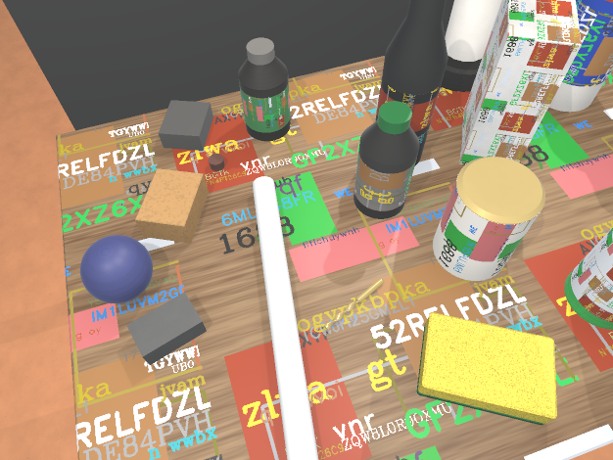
the spot at (472, 23) camera depth:
23.0 in
the block at pixel (165, 328) distance from lens:
17.4 in
dist the hammer at pixel (295, 405) to the block at pixel (165, 328):
5.4 in
sensor-to-hammer at pixel (295, 405) distance:
15.9 in
the spot at (501, 58) distance to camera:
17.9 in
the bottle at pixel (386, 162) depth estimate:
18.2 in
front-most of the spot at (481, 46), the spot at (150, 109):
the spot at (481, 46)
